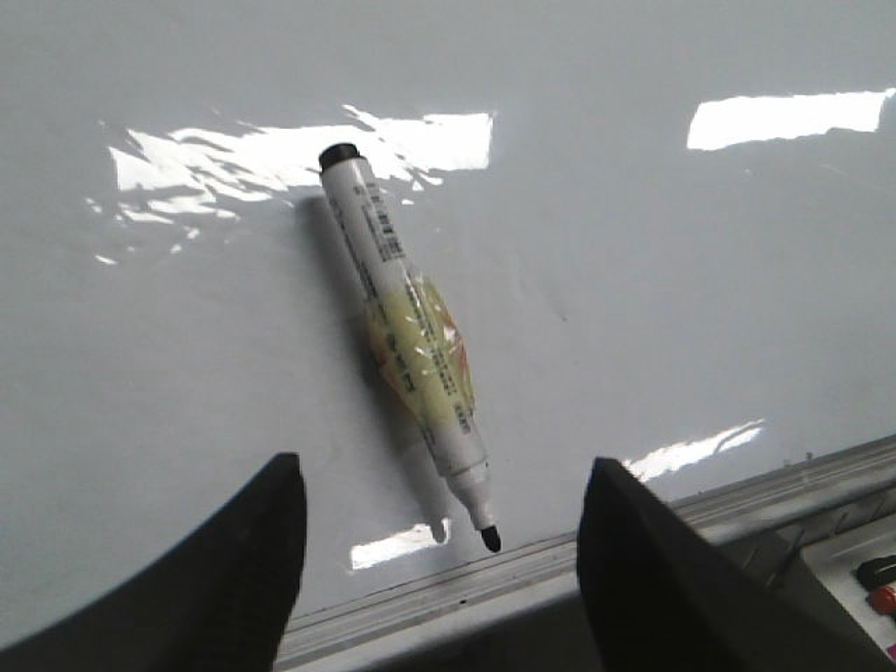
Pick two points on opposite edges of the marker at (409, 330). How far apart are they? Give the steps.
Actual size ≈ 11.7 cm
Edge pixels: (321, 153), (489, 490)
Size in pixels = sqrt((489 - 321)^2 + (490 - 153)^2) = 377 px
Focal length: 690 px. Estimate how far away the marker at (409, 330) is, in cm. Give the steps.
Depth = focal length * actual size / size in pixels = 690 * 11.7 / 377 = 21.4 cm
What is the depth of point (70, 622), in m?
0.065
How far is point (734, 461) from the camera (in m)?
0.269
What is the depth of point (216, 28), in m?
0.229
